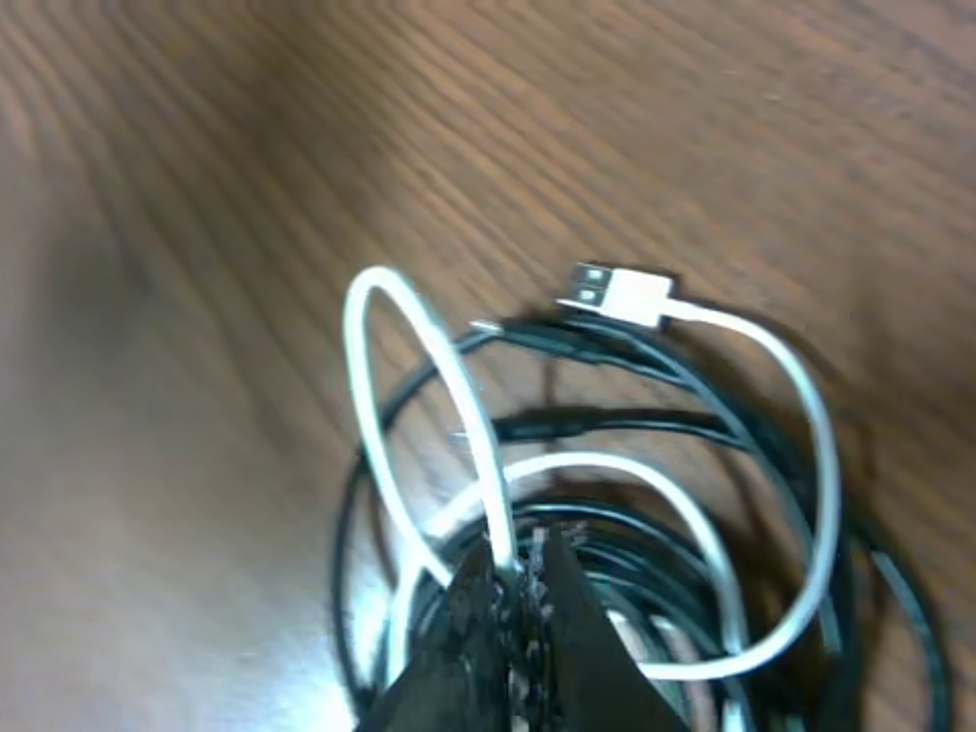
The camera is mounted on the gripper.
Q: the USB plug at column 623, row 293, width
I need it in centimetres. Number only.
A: 1.3
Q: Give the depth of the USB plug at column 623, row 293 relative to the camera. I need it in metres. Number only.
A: 0.170
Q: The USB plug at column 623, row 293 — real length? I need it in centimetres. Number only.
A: 2.6
